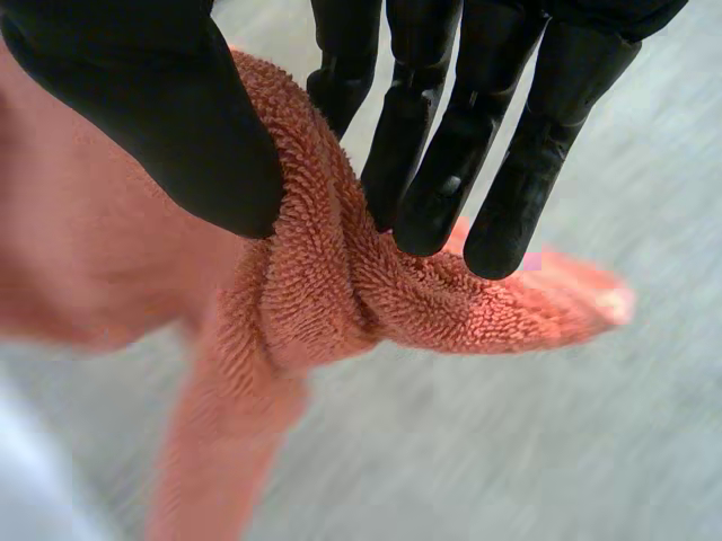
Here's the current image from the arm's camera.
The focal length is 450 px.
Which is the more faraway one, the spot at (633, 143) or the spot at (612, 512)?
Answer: The spot at (633, 143) is more distant.
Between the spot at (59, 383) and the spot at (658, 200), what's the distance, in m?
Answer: They're about 0.891 m apart.
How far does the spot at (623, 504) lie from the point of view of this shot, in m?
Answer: Looks like 0.501 m.
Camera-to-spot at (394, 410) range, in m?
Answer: About 0.567 m from the camera.
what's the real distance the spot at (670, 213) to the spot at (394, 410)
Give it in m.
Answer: Best guess: 0.465 m.
